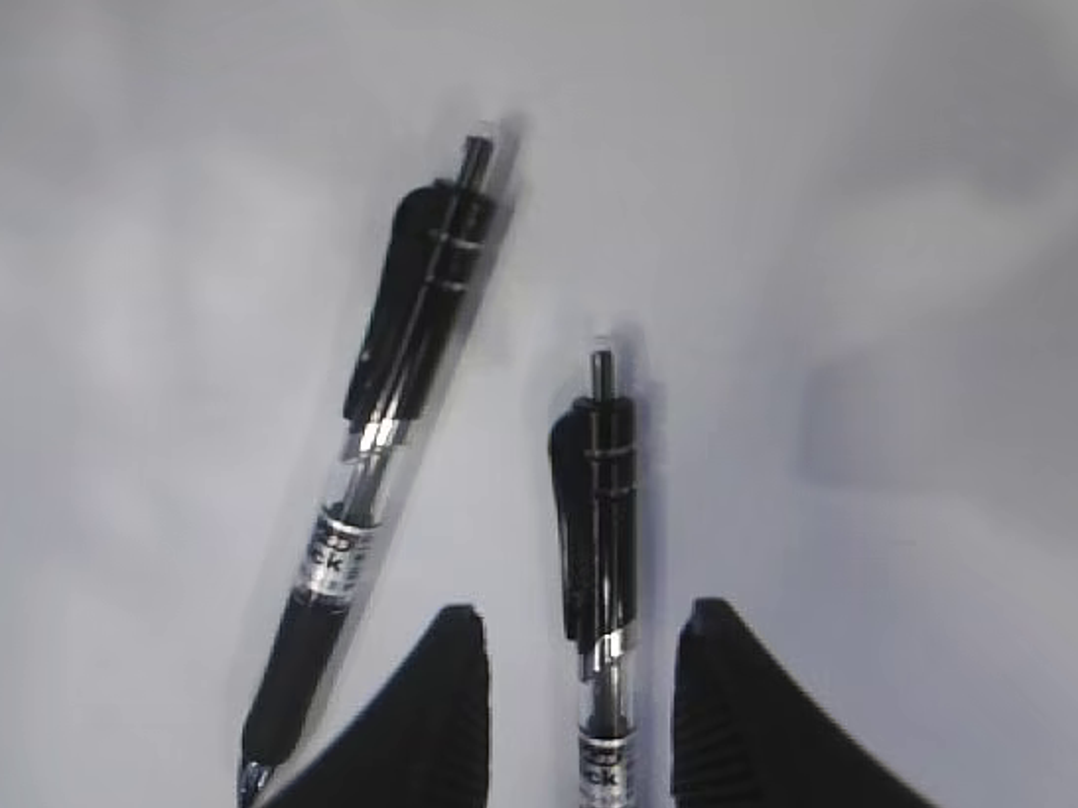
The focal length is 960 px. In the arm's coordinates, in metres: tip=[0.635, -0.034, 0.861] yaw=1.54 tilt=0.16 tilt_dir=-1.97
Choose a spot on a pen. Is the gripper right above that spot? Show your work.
Pen: at (442, 219)
Where the gripper would land: (612, 459)
Error right in the image ~ -0.030 m
Error up in the image ~ 0.041 m
Image right, in the arm's axes = (cos(yaw), sin(yaw)) = (cos(1.54), sin(1.54)) = (0.031, 1.000)
Image up, in the arm's axes = (-sin(yaw), cos(yaw)) = (-1.000, 0.031)
Move = error right * image right + error up * image up = -0.030 * (0.031, 1.000) + 0.041 * (-1.000, 0.031) = (-0.042, -0.029) m
New position = tip + move = (0.635, -0.034) + (-0.042, -0.029) = (0.593, -0.063) m
Distance to move = sqrt((-0.042)**2 + (-0.029)**2) = 0.051 m
Lined up (within 0.02 m)? 0.051 >= 0.02, so no
